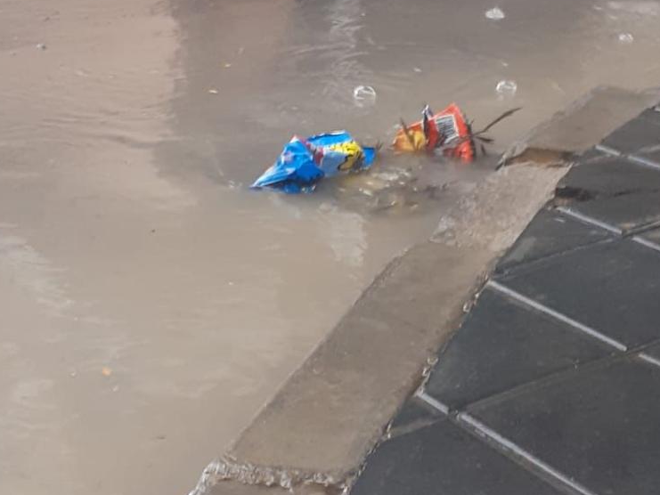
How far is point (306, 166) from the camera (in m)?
3.344
